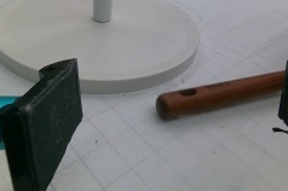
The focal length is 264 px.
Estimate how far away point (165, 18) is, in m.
0.31
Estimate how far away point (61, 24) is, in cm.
26.1
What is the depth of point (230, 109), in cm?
21.1
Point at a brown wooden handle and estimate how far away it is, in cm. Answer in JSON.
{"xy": [222, 93], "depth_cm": 19.7}
